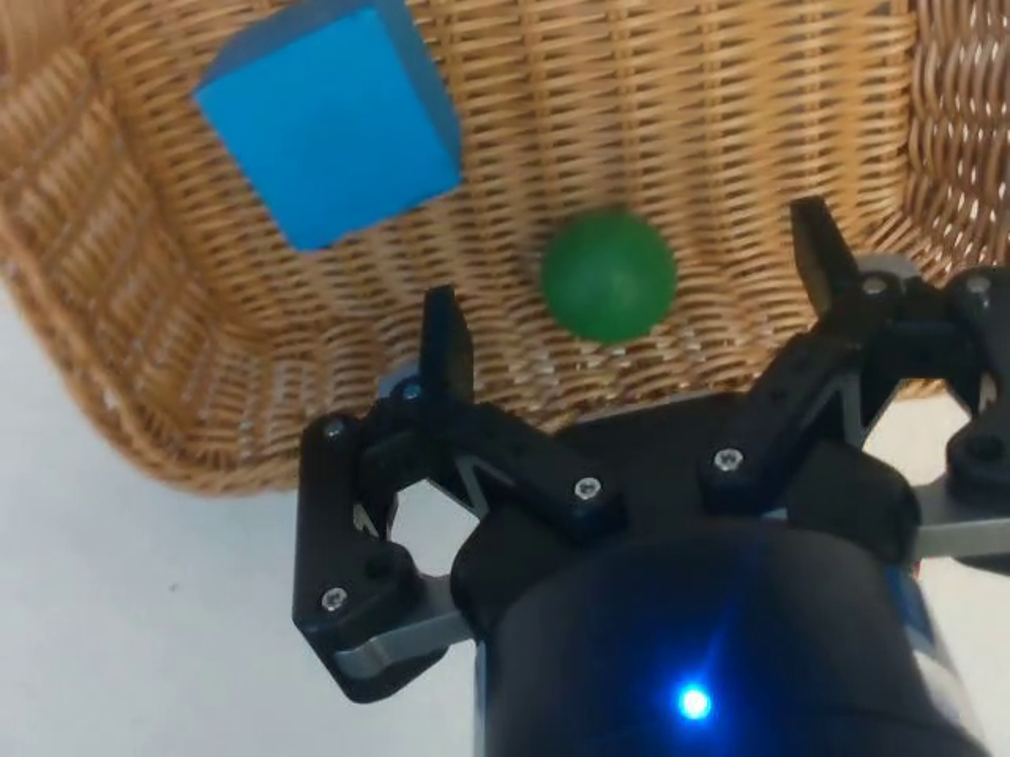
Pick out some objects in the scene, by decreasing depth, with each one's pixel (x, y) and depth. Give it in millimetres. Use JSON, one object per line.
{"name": "brown wicker basket", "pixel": [164, 295], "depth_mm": 314}
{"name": "green ball", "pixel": [608, 276], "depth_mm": 297}
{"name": "blue cube", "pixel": [338, 114], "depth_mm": 237}

